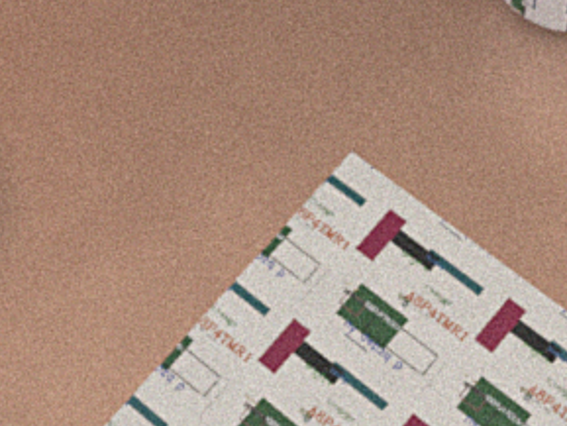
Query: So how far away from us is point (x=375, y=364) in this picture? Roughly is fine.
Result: The camera depth at point (x=375, y=364) is 66 centimetres.
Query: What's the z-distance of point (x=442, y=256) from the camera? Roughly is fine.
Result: Point (x=442, y=256) has a depth from the camera of 68 centimetres.
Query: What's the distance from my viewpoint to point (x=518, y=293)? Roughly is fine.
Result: The distance from the camera to point (x=518, y=293) comes out to 67 centimetres.
